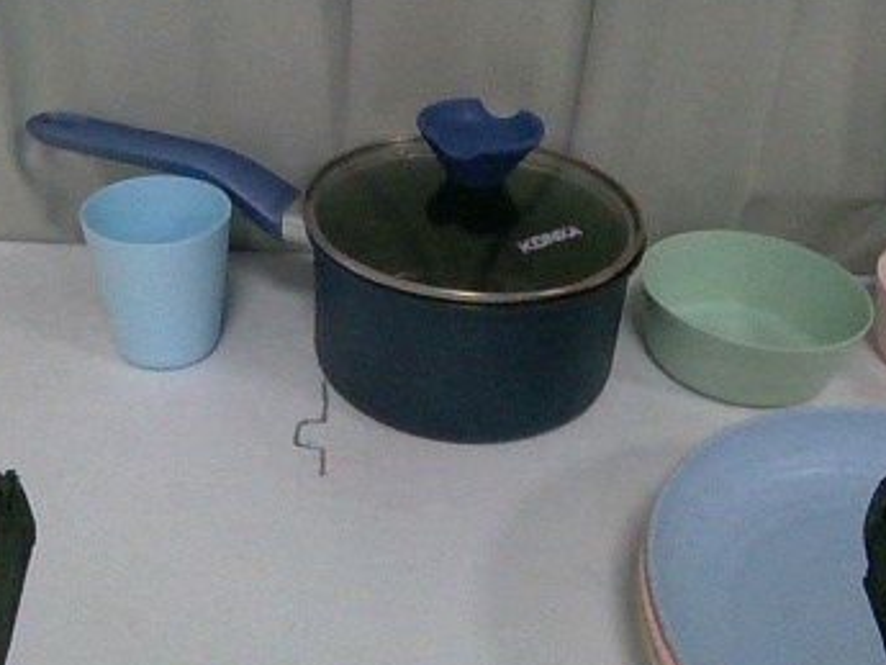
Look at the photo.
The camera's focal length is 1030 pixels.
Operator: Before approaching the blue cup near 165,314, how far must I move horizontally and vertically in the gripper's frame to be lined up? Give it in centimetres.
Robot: left: 9.5, down: 21.6
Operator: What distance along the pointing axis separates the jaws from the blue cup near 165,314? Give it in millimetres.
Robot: 369
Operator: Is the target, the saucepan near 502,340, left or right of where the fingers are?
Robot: right
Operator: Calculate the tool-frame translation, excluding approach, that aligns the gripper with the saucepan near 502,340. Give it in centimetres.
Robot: right: 6.8, down: 19.3
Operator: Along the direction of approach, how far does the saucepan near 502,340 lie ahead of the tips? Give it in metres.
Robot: 0.310
